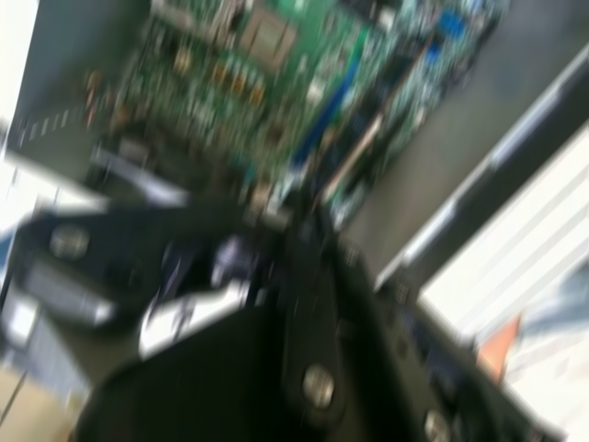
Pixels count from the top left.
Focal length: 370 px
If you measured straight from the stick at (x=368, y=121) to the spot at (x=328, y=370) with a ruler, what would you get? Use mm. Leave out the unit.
103
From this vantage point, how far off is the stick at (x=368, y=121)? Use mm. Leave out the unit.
142
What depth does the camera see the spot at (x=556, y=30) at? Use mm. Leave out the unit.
238
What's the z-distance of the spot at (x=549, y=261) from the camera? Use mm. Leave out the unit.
444
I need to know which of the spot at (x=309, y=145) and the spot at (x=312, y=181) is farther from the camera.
spot at (x=309, y=145)
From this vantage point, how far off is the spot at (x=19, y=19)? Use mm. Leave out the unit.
173
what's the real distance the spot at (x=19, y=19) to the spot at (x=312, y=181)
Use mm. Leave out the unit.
161
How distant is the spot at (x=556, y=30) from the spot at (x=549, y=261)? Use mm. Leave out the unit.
306
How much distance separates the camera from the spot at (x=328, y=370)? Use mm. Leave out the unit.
67
